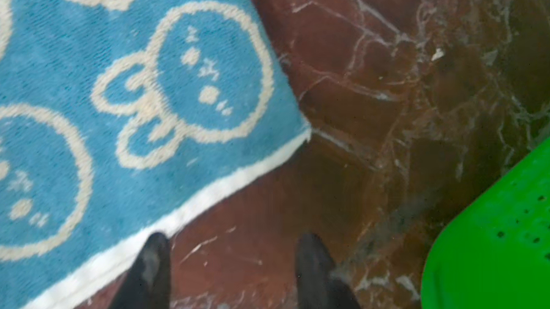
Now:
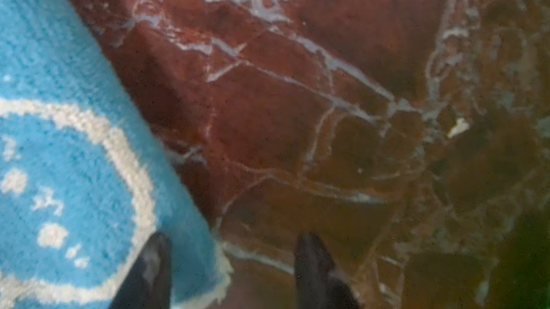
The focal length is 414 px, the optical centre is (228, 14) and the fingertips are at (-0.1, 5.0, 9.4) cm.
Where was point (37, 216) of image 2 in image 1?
[201, 81]
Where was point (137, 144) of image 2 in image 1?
[264, 35]
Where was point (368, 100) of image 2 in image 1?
[384, 32]
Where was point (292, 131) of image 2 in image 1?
[340, 48]
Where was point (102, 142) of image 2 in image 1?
[248, 29]
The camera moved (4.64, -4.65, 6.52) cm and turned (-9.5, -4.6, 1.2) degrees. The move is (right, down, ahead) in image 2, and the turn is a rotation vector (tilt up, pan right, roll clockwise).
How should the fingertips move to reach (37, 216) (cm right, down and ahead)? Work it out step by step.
In image 1: (201, 81)
Lens distortion: small
With the camera's turn undone = (201, 81) rotated by (9.5, 4.6, -1.2) degrees = (235, 12)
Parallax in y = 12 − 216 = -204 px
Pixels from centre = 12 − 14 = -2 px
Depth = (focal length × move down − pixels from centre × move ahead) ÷ parallax = (414 × (-4.65) − (-2) × 6.52) ÷ (-204) = (-1925.1 − (-13.04)) ÷ (-204) = -1912.06 ÷ (-204) = 9.4 cm
Right of the camera ≈ -4.3 cm
Down from the camera ≈ 4.3 cm
From the fingertips = (right, down, depth) − fingertips = (-4.3, 4.3, 9.4) − (-0.1, 5.0, 9.4) = (-4.2, -0.7, 0.0) cm
Between the fingers? maybe
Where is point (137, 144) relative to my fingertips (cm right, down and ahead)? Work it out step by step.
In image 1: (264, 35)
Lens distortion: small
With the camera's turn undone = (264, 35) rotated by (9.5, 4.6, -1.2) degrees = (298, -35)
Parallax in y = -35 − 144 = -179 px
Pixels from centre = -35 − 14 = -49 px
Depth = (focal length × move down − pixels from centre × move ahead) ÷ parallax = (414 × (-4.65) − (-49) × 6.52) ÷ (-179) = (-1925.1 − (-319.48)) ÷ (-179) = -1605.62 ÷ (-179) = 9.0 cm
Right of the camera ≈ -2.0 cm
Down from the camera ≈ 2.6 cm
From the fingertips = (right, down, depth) − fingertips = (-2.0, 2.6, 9.0) − (-0.1, 5.0, 9.4) = (-1.9, -2.4, -0.4) cm
Between the fingers? no
